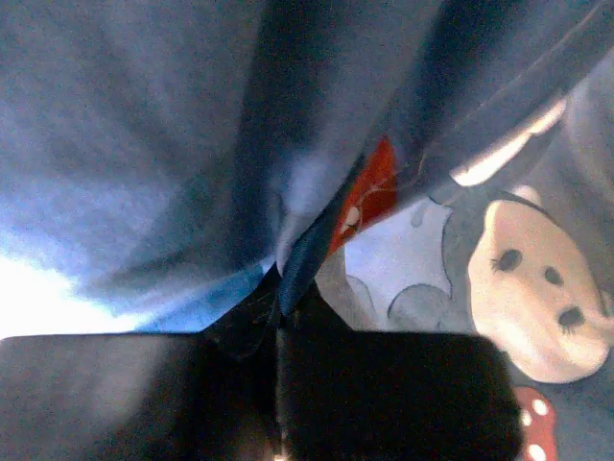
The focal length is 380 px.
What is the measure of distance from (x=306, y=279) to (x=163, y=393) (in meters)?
0.090

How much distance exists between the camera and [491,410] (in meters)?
0.030

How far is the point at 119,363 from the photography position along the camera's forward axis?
33 mm

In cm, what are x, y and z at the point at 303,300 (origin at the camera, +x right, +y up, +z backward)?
(-0.1, -1.9, -10.5)

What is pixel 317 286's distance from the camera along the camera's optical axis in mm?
119

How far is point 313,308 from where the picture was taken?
9.8cm

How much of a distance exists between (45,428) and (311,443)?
0.069ft

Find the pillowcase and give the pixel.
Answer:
(317,230)

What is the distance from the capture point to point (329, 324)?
0.289 ft

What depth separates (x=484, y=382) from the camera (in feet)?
0.103

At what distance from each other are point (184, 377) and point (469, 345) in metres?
0.028

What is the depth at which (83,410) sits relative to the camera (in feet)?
0.099

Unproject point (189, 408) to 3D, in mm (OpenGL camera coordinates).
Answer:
(-12, -19, -40)

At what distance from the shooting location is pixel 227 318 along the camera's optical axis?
9.3 centimetres
